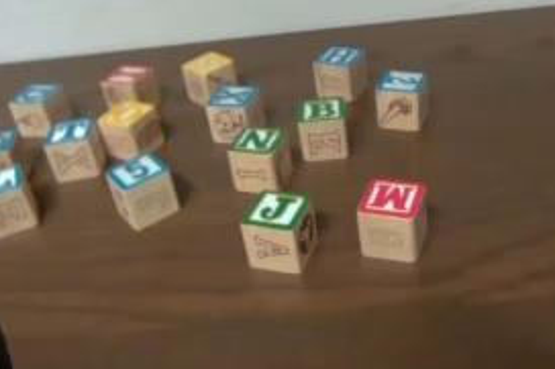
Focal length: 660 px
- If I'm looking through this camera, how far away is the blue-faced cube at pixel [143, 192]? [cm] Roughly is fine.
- The depth is 38 centimeters.
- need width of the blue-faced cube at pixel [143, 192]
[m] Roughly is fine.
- Around 0.03 meters across.
